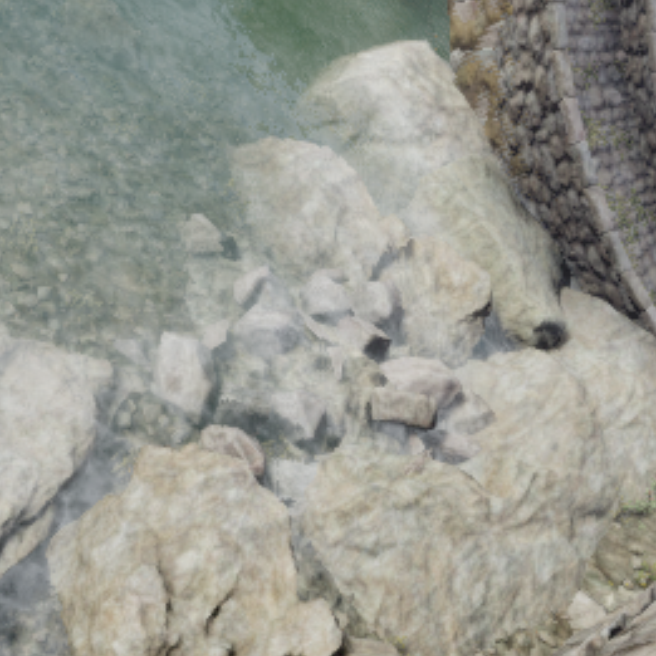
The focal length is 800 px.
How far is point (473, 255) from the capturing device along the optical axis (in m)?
11.8

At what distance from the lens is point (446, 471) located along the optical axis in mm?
8958

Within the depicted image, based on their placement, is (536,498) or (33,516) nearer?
(33,516)

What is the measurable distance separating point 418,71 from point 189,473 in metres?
9.43

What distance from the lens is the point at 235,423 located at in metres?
8.43

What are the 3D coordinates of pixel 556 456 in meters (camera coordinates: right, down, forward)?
(2.90, 1.68, 10.02)

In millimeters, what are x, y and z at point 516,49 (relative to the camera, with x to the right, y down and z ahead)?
(3019, -4336, 13366)

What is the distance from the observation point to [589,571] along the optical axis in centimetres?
939

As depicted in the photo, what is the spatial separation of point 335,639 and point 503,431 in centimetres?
566

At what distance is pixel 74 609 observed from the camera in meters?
5.62

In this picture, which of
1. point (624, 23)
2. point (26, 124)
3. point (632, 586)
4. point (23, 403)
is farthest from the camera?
point (624, 23)

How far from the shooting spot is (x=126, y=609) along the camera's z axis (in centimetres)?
508

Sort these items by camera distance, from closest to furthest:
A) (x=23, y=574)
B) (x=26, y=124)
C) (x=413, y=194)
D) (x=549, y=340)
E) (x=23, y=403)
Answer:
(x=23, y=574) < (x=23, y=403) < (x=26, y=124) < (x=549, y=340) < (x=413, y=194)

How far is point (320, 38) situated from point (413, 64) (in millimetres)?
1923

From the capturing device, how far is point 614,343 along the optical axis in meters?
12.2

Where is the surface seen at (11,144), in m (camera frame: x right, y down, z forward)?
(-3.62, -2.02, 9.57)

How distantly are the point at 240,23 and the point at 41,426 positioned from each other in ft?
29.1

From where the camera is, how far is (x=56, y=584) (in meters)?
6.11

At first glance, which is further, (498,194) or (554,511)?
(498,194)

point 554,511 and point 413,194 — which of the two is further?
point 413,194

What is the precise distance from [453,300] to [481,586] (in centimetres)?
423

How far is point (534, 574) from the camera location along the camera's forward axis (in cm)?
876

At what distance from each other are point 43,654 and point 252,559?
6.49ft
